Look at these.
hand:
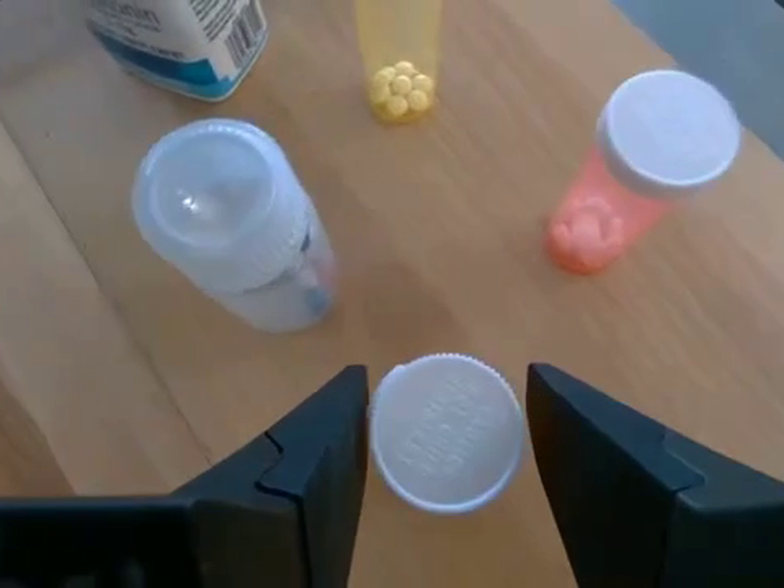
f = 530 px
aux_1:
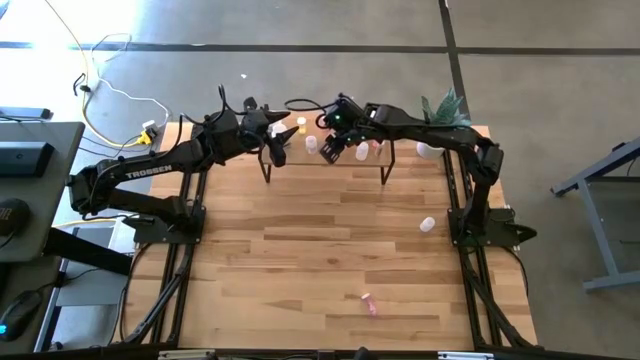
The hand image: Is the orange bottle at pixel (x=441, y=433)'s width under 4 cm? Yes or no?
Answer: yes
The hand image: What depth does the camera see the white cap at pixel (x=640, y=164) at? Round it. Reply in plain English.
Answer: 10 cm, roughly.
